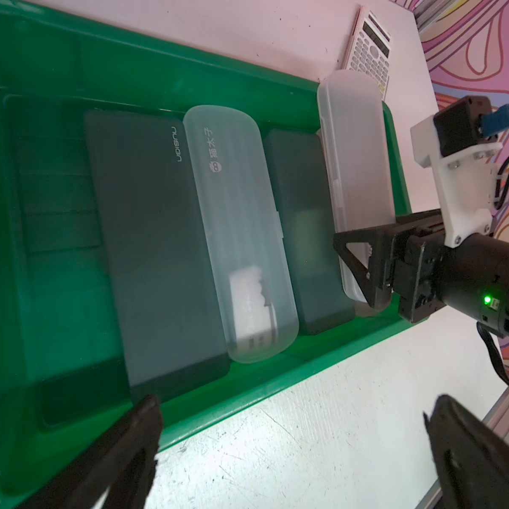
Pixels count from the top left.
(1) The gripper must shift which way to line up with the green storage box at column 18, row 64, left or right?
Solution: Left.
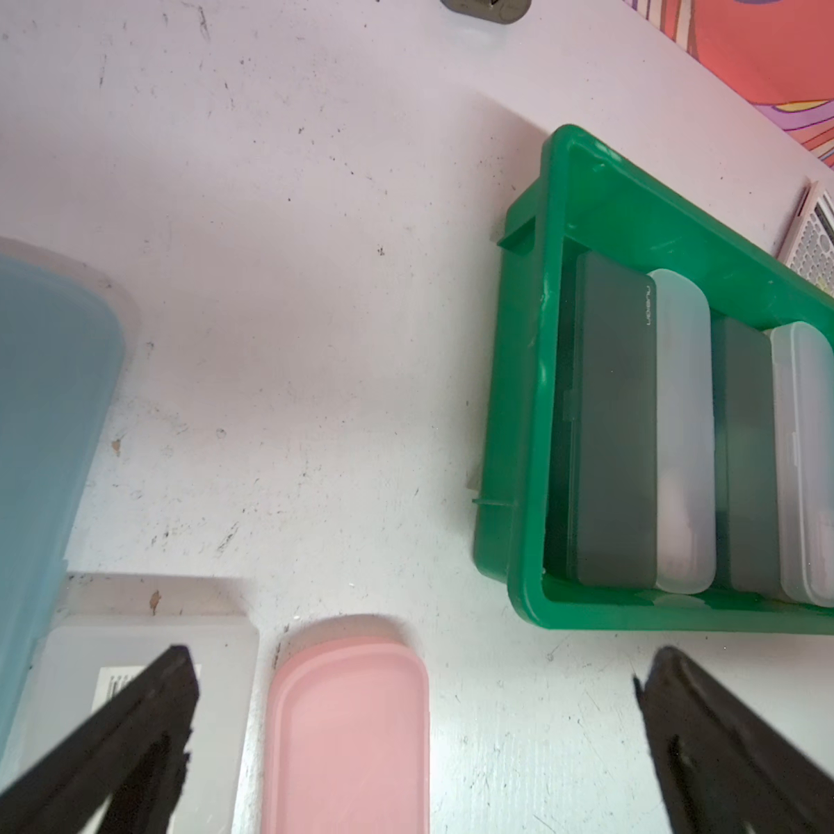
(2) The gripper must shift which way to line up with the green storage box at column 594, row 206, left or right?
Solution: Right.
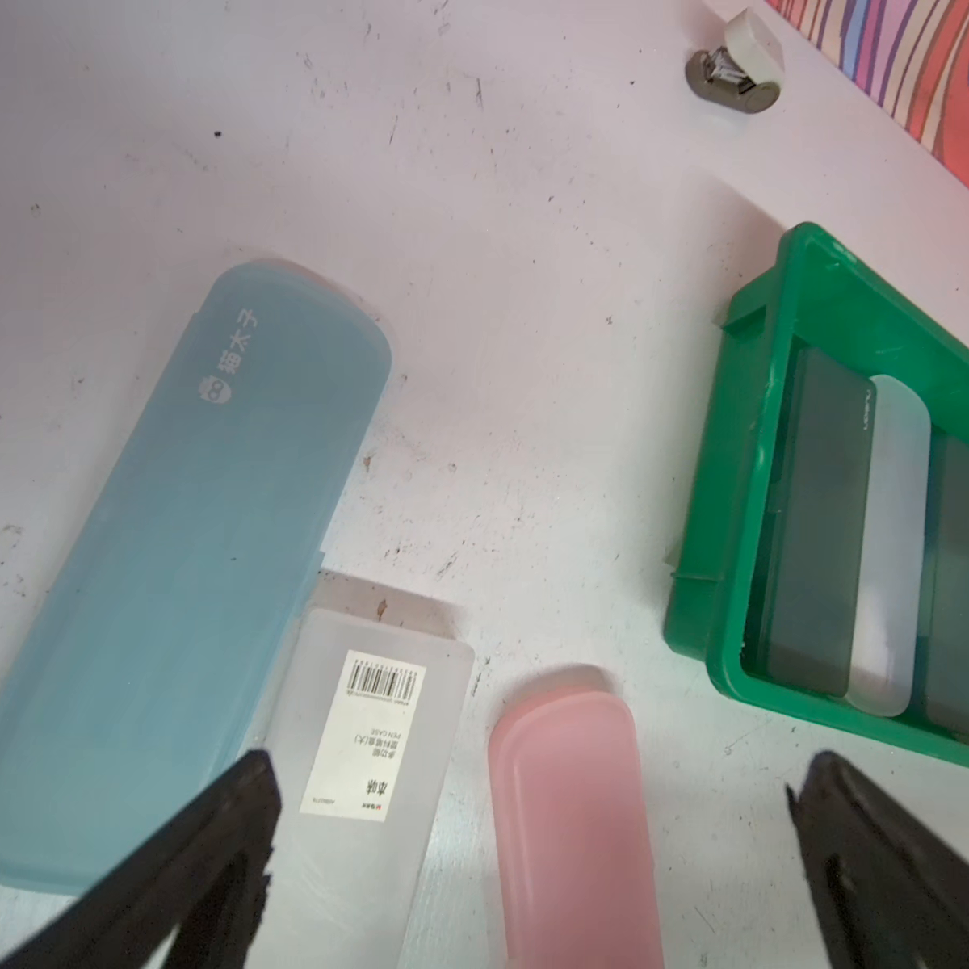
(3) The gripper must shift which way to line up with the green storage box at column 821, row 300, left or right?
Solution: Right.
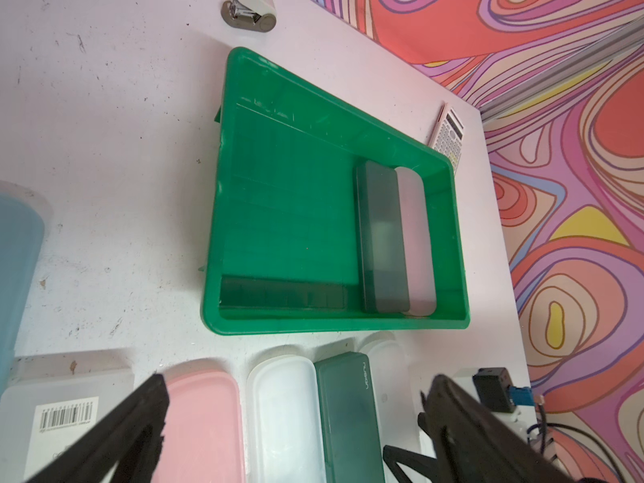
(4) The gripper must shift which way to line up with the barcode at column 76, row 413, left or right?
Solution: Left.
